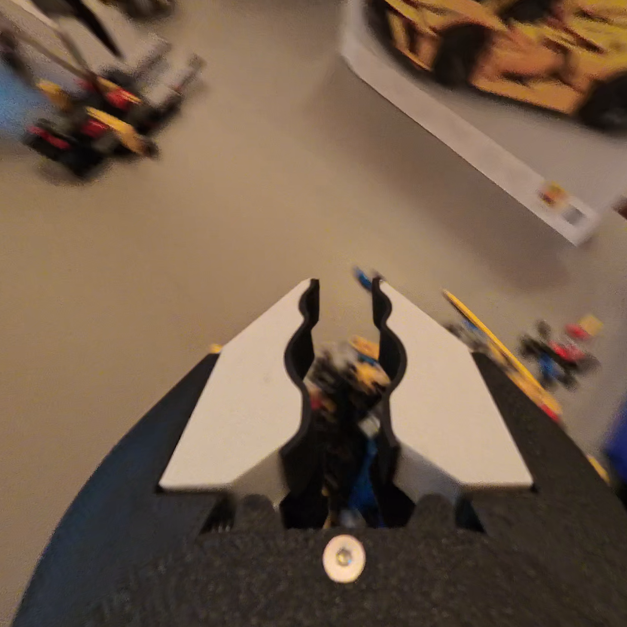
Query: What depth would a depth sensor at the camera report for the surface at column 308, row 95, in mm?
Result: Looks like 312 millimeters.
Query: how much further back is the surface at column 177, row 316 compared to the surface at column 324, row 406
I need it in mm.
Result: It's 42 millimeters deeper.
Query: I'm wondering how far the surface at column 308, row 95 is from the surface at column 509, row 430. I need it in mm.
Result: 329 millimeters or so.
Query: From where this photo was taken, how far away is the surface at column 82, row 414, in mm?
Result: About 215 millimeters.
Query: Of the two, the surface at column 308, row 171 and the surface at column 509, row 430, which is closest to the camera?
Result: The surface at column 509, row 430 is nearer.
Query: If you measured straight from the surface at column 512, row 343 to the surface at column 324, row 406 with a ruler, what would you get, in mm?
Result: Approximately 139 millimeters.
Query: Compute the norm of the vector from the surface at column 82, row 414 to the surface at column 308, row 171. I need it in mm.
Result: It's about 225 millimeters.
